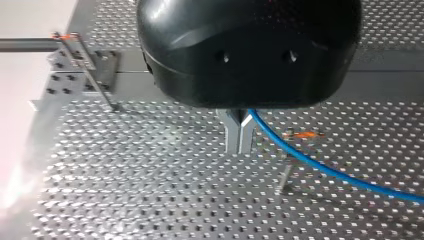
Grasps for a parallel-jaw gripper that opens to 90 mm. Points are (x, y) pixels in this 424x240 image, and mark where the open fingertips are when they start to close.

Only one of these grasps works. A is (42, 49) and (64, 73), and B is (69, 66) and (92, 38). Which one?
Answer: B

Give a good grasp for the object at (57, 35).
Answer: [[65, 63], [85, 40]]

